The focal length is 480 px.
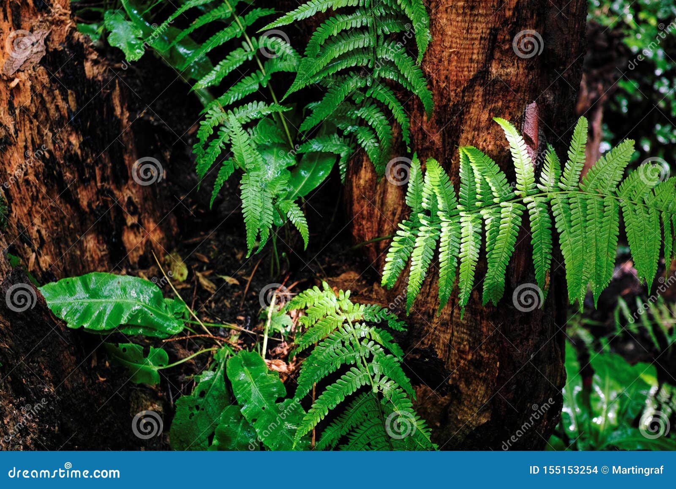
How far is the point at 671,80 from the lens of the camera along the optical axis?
4.70m

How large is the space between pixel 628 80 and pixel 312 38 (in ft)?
13.2

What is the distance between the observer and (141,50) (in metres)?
2.51

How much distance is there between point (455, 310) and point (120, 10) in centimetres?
240

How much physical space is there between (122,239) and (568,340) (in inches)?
150

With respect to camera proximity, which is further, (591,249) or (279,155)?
(279,155)

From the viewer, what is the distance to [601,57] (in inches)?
185

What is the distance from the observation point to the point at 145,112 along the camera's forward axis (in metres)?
2.70

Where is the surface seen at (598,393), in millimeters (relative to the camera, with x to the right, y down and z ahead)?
(2034, 1163, 3750)

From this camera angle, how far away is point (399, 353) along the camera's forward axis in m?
2.13

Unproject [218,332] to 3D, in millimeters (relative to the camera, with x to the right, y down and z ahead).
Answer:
(-643, 476, 2592)

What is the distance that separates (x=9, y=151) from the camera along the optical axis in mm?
2254

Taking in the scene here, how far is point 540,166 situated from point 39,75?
94.0 inches

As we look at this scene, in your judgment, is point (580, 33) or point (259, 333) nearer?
point (580, 33)

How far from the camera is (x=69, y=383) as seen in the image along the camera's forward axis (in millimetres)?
2098

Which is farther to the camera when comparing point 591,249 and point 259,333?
point 259,333

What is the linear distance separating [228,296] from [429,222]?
1.26m

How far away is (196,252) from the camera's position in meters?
2.86

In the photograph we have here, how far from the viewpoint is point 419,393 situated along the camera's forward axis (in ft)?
7.60

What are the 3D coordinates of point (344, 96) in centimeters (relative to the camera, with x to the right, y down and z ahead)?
(3, -68, 223)

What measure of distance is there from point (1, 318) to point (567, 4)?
8.66 feet
